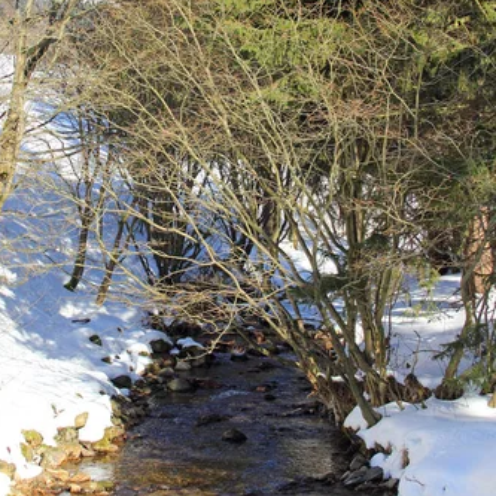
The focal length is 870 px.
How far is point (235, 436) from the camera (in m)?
11.84
